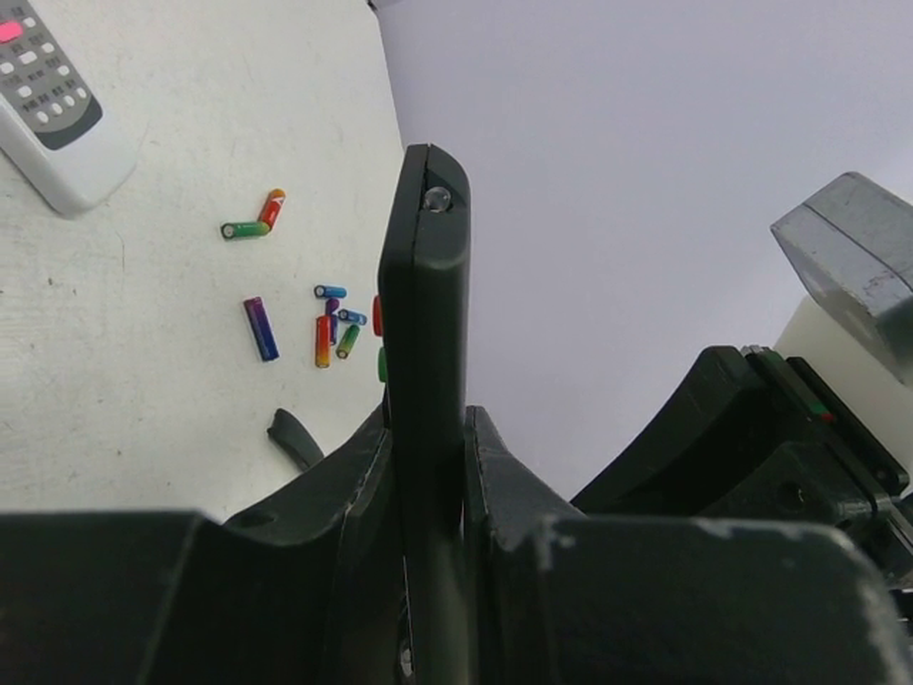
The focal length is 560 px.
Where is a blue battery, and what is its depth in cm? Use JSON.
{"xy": [254, 307], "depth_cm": 36.5}
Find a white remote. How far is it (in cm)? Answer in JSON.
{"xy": [59, 134], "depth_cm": 23.2}
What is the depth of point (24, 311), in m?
0.22
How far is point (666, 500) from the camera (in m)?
0.19
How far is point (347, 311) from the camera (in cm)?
50.5
